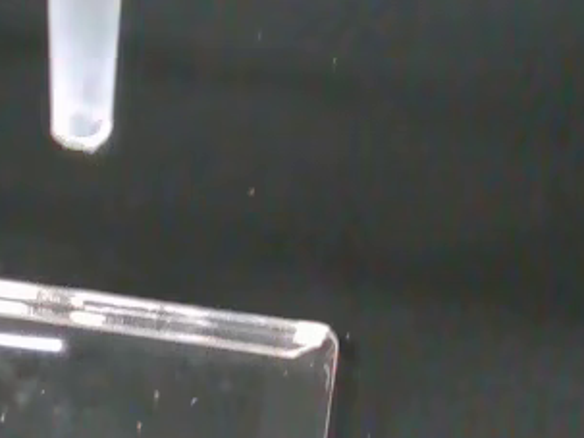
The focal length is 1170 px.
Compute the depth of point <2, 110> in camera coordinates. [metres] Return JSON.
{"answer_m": 0.370}

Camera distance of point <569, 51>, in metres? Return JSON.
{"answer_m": 0.410}

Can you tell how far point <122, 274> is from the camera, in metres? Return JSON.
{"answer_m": 0.327}

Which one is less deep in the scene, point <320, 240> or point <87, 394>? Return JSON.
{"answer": "point <87, 394>"}

